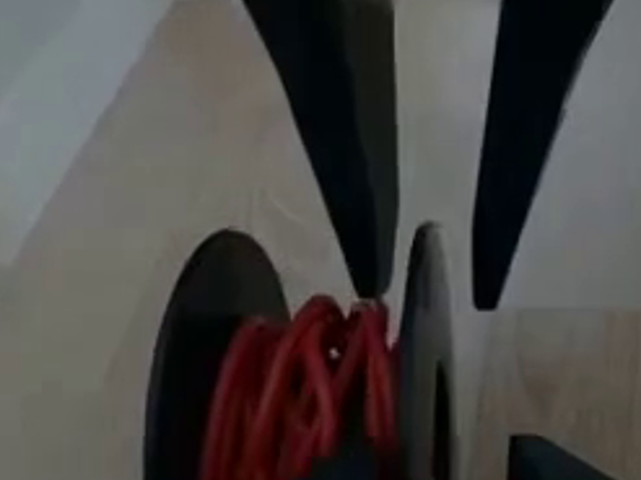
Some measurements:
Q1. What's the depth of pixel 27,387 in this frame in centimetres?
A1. 19.8 cm

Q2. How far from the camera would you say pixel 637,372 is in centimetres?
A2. 16.7 cm

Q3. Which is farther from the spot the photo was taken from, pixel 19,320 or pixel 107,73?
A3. Pixel 107,73

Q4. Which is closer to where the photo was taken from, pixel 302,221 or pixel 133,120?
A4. Pixel 302,221

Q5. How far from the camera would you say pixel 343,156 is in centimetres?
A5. 14.3 cm

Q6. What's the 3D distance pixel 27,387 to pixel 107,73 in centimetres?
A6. 13.1 cm

